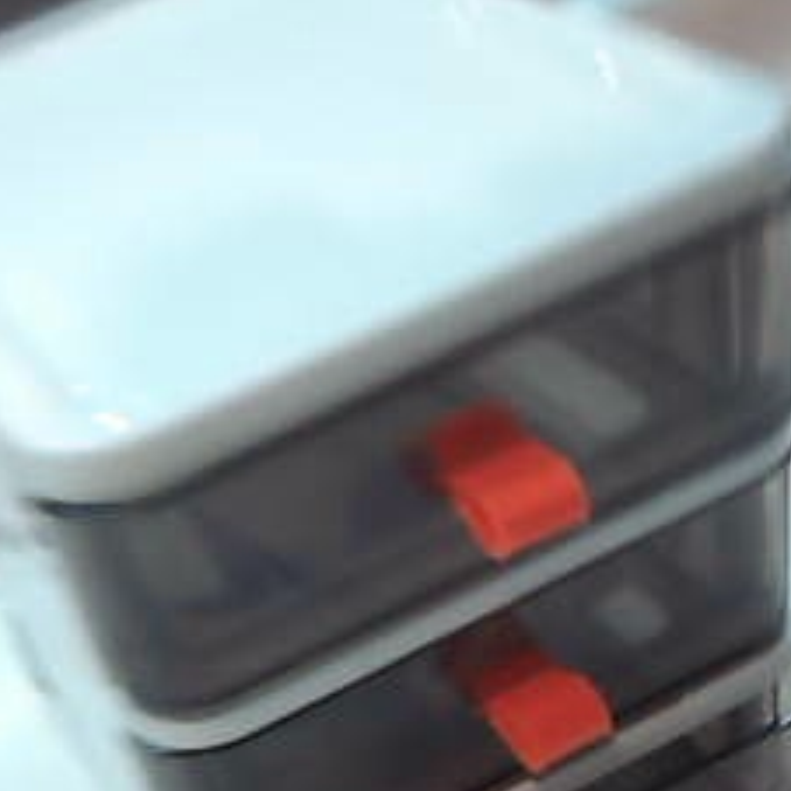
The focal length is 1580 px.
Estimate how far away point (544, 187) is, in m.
0.235
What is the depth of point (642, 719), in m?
0.287
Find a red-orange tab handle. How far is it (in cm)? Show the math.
Position in the image: (519, 495)
Edges: (462, 411), (550, 538)
Size in pixels = √((550 − 462)² + (538 − 411)²) = 155 px
Actual size ≈ 2.4 cm
Depth = focal length × actual size ÷ size in pixels = 1580 × 2.4 ÷ 155 = 24.5 cm
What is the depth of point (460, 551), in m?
0.249
